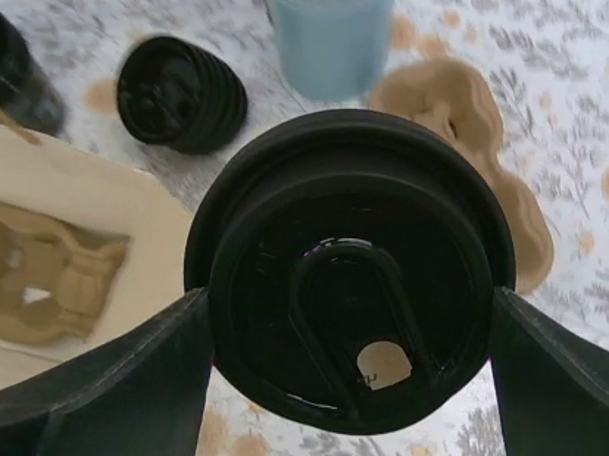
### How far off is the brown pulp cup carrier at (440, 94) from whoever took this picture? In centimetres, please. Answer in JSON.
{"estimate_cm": 52.0}

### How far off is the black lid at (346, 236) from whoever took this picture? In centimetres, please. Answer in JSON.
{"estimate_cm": 13.9}

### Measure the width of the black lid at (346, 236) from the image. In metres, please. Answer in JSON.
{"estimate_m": 0.077}

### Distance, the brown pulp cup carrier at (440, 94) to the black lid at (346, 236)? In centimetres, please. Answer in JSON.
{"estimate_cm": 40.8}

